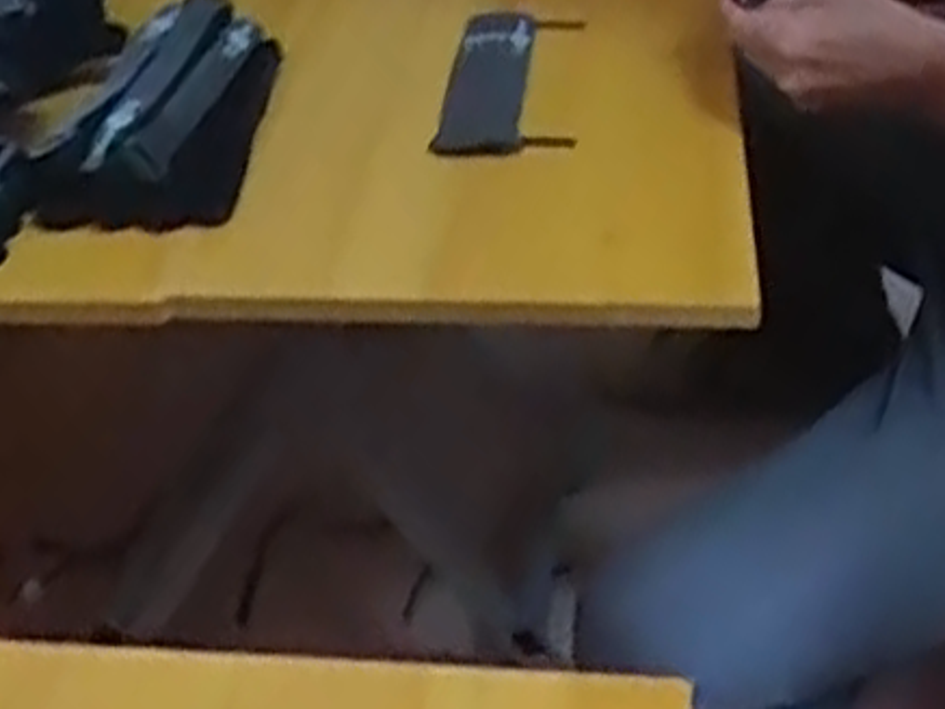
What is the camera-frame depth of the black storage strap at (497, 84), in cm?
88.8
